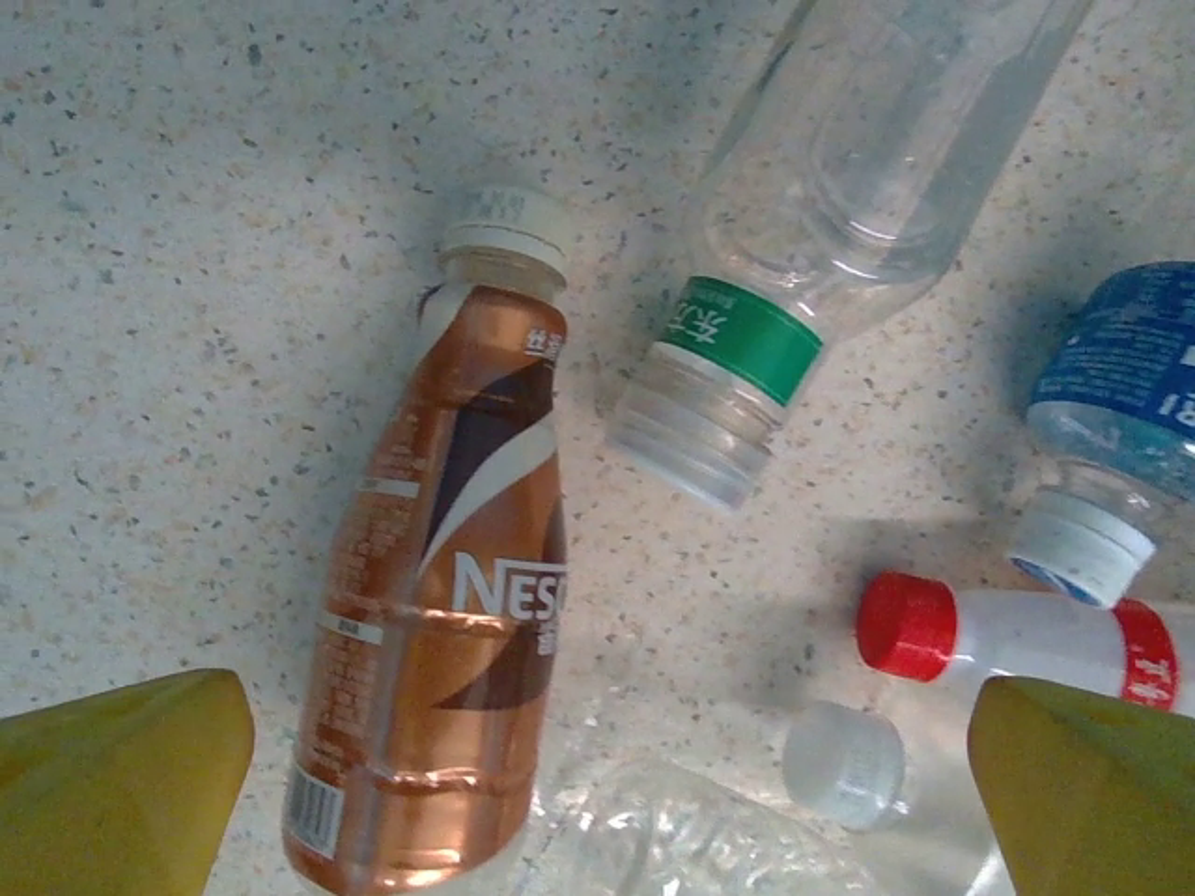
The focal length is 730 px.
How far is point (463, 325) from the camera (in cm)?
16.8
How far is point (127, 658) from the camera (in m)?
0.195
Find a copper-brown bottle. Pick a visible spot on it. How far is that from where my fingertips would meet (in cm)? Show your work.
Where the fingertips would meet: at (607, 713), depth: about 9.3 cm
Copper-brown bottle: at (417, 751), depth: about 14.8 cm
Forward = object depth - fingertip depth = 14.8 - 9.3 = 5.5 cm
Right of the fingertips: about -3.8 cm
Down from the fingertips: about 2.8 cm
Total distance = sqrt(forward^2 + right^2 + down^2) = sqrt(5.5^2 + (-3.8)^2 + 2.8^2) = 7.2 cm
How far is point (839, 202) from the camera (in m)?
0.162
